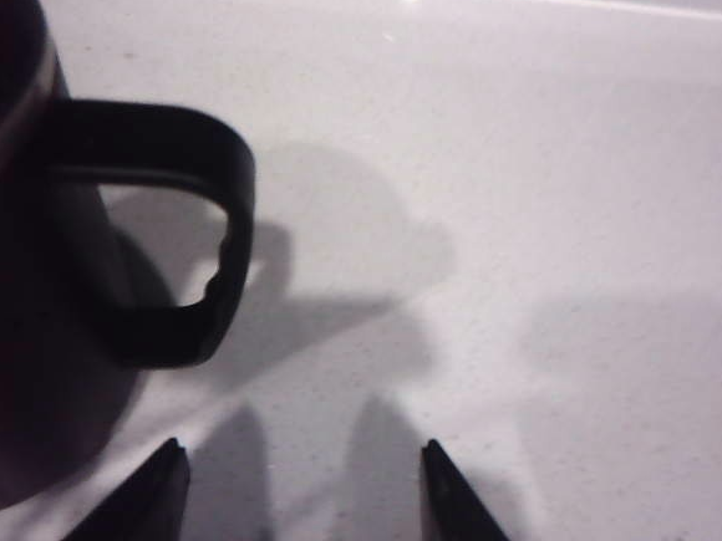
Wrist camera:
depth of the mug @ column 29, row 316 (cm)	10.2
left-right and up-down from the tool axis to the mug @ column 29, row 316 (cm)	5.0 to the left; 1.7 up
